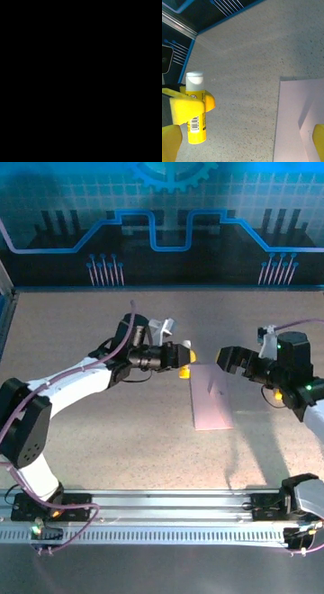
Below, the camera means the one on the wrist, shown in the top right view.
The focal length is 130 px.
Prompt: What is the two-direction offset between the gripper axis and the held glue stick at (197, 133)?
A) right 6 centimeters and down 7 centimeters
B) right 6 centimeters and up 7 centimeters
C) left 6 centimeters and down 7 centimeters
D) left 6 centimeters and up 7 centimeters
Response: C

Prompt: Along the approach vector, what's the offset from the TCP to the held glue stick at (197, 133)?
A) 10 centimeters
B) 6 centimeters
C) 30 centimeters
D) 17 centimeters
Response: B

